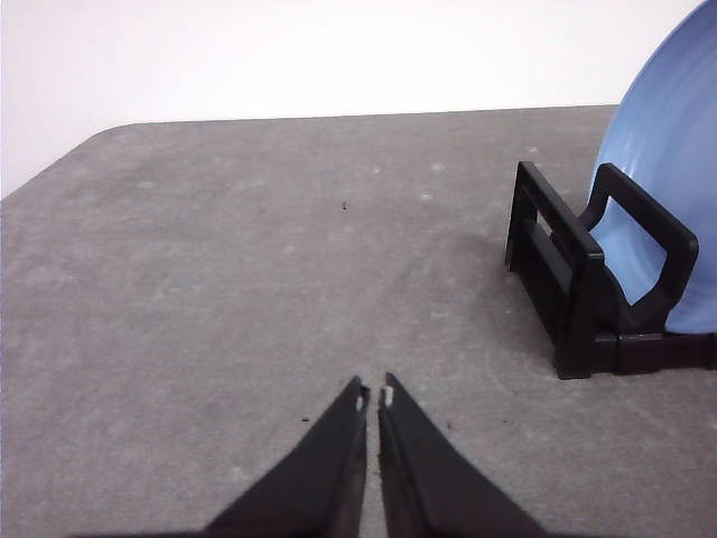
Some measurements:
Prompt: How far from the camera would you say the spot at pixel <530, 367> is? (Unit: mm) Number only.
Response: 287

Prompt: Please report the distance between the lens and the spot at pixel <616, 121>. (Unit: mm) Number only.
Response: 361

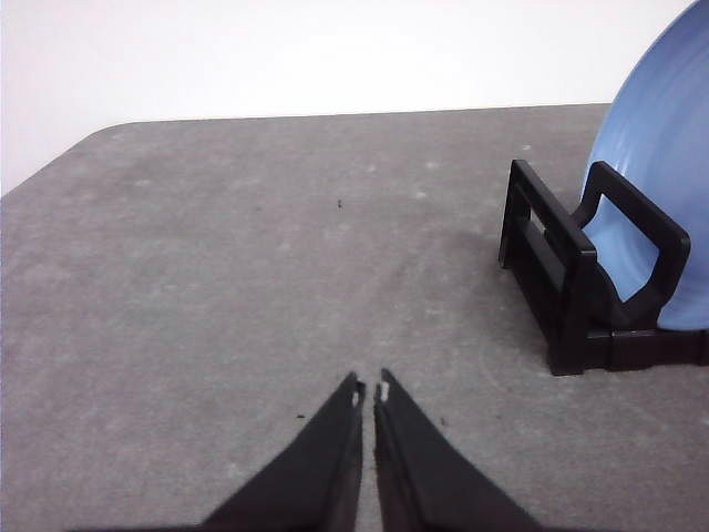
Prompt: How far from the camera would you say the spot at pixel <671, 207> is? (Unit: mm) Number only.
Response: 319

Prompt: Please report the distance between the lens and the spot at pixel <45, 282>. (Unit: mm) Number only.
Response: 379

